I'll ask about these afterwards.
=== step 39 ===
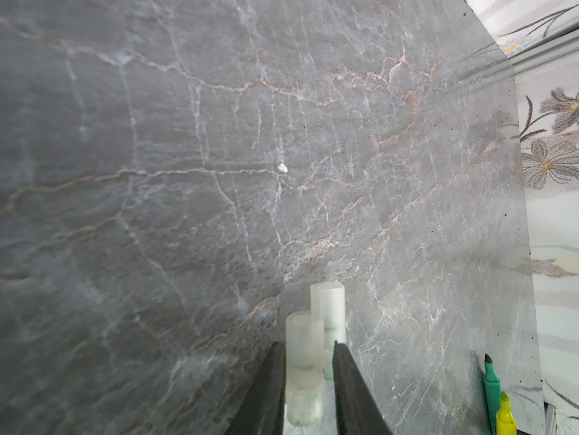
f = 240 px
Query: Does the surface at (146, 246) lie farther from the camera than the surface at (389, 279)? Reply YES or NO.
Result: NO
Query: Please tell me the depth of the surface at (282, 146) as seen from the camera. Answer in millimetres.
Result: 107 mm
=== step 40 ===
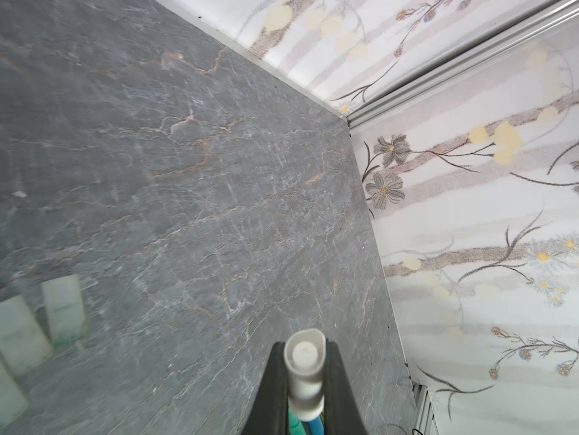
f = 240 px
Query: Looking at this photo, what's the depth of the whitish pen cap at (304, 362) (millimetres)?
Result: 81 mm
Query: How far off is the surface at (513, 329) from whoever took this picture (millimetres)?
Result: 526 mm
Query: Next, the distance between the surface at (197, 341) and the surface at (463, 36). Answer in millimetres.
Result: 714 mm
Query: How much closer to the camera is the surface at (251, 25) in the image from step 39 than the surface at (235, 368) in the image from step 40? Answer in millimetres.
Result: 134 mm
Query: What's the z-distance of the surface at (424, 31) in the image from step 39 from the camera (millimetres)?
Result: 203 mm
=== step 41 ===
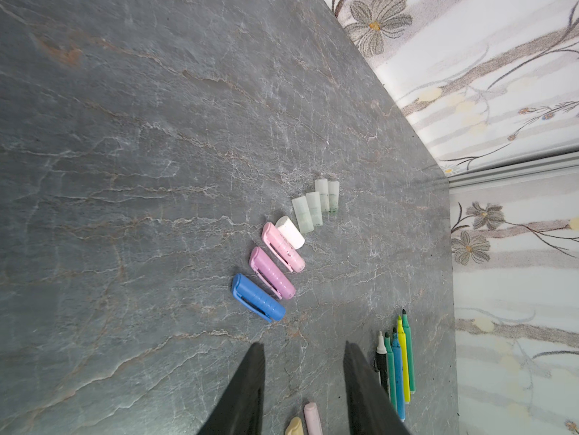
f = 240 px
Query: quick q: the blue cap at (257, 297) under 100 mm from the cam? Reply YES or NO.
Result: NO
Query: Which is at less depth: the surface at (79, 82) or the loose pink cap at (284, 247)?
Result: The surface at (79, 82)
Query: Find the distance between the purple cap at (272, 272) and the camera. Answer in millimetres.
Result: 220 mm
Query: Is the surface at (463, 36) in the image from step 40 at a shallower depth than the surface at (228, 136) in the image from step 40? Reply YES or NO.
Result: NO
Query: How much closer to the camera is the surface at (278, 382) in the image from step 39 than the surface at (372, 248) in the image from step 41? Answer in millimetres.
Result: 291 mm
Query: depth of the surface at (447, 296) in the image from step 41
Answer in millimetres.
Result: 600 mm
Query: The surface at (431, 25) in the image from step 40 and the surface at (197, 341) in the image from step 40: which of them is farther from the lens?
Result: The surface at (431, 25) in the image from step 40
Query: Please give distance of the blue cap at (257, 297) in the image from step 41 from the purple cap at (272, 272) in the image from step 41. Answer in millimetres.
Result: 24 mm
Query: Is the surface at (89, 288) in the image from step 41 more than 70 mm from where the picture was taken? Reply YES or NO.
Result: YES
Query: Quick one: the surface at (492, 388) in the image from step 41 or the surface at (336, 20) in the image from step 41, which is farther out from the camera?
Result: The surface at (492, 388) in the image from step 41
